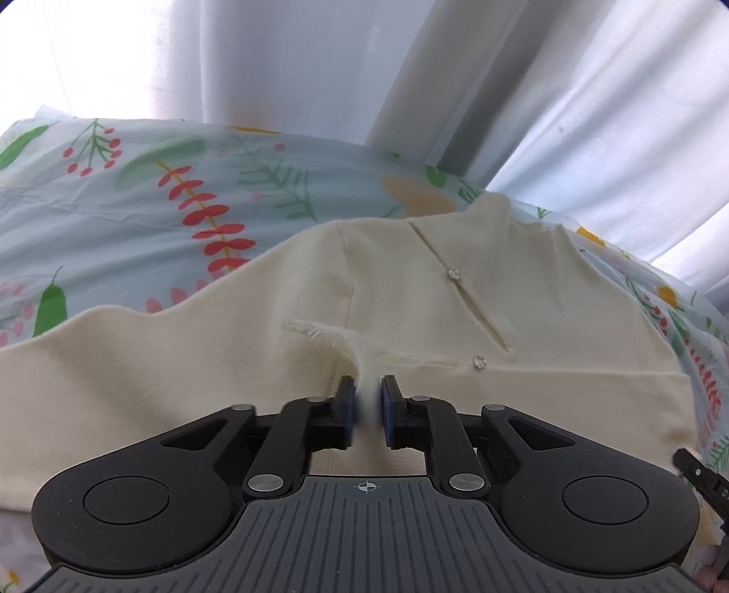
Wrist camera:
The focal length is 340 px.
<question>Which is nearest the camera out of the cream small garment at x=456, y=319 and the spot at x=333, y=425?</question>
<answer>It's the spot at x=333, y=425.</answer>
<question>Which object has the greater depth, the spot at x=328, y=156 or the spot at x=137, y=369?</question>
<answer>The more distant is the spot at x=328, y=156.</answer>
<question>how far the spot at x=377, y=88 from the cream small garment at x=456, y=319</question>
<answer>I get 19.8 cm.</answer>
